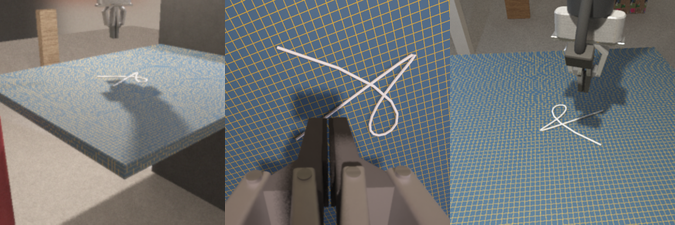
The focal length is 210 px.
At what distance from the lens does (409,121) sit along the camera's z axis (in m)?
0.246

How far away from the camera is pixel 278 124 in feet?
0.784

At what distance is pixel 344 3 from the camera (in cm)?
18.4

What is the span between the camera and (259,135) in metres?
0.246

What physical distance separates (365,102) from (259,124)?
0.407 feet

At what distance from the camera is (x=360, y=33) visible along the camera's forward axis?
19.6 centimetres

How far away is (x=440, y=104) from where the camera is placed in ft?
0.778

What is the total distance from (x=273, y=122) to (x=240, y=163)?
0.261 ft

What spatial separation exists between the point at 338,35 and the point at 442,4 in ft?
0.315

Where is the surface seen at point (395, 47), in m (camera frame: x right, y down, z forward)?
(0.056, -0.063, 0.204)

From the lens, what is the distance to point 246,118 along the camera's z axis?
0.233m

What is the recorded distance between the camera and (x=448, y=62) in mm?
214

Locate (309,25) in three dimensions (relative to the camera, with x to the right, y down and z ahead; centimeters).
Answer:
(-2.6, -8.0, 19.1)

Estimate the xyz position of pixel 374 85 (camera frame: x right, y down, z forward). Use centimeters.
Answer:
(3.9, -2.8, 22.0)

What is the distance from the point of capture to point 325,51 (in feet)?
0.664

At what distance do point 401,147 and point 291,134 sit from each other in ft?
0.450
